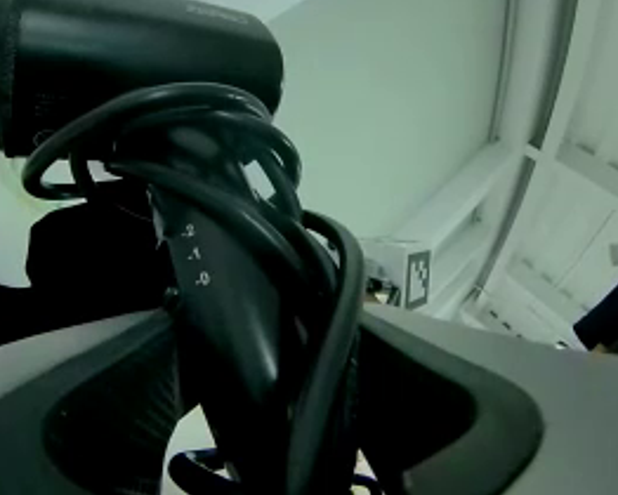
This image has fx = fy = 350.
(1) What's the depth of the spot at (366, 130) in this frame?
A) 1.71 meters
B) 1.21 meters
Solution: B) 1.21 meters
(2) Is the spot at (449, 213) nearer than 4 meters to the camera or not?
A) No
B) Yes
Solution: B) Yes
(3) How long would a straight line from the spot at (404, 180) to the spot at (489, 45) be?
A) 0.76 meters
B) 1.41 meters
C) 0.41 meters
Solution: A) 0.76 meters
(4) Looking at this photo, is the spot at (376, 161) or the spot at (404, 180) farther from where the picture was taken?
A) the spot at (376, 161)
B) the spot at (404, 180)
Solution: B) the spot at (404, 180)
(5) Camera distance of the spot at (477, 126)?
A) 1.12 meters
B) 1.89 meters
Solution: B) 1.89 meters
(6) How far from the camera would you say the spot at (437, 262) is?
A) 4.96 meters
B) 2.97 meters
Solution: B) 2.97 meters
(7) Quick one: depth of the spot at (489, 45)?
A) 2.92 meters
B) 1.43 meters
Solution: B) 1.43 meters
